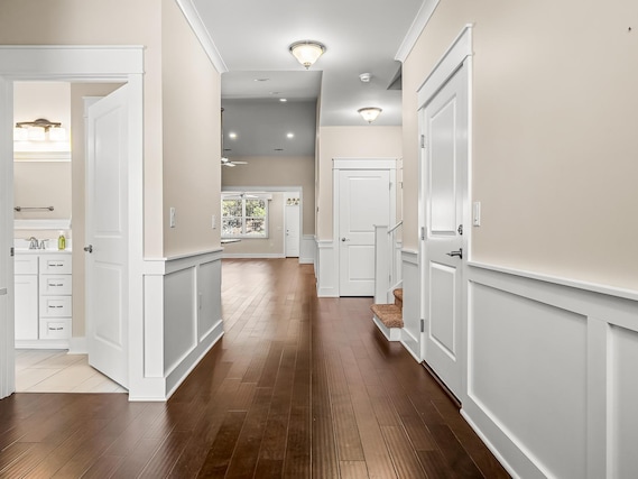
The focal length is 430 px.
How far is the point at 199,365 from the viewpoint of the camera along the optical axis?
327 centimetres

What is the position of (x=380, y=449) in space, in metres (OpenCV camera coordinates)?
(0.28, 0.97, 2.01)

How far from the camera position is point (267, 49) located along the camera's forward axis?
391cm

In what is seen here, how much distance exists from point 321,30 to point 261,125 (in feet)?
21.9

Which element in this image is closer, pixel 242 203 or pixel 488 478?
pixel 488 478

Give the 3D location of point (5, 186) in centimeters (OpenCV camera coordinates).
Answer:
(-192, -32, 260)

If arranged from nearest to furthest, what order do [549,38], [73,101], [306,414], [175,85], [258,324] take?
[549,38]
[306,414]
[175,85]
[73,101]
[258,324]

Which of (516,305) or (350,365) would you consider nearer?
(516,305)

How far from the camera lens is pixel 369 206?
670 centimetres

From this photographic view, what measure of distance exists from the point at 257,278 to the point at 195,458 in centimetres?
714

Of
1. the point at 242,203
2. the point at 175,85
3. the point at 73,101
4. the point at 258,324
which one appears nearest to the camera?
the point at 175,85

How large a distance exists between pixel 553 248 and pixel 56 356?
365 cm

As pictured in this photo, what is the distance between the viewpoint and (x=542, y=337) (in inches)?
64.3

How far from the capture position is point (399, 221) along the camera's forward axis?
21.3 feet

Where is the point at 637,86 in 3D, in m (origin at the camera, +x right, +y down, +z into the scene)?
(0.82, -0.39, 1.15)

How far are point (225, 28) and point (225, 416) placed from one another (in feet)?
9.41

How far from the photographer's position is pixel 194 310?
3.25 meters

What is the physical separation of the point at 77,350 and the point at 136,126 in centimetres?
207

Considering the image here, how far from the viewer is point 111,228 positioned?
290 centimetres

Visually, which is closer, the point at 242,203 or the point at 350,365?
the point at 350,365

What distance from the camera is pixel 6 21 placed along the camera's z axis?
264cm

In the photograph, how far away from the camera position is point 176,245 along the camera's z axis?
2875mm

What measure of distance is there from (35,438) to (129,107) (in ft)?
6.14
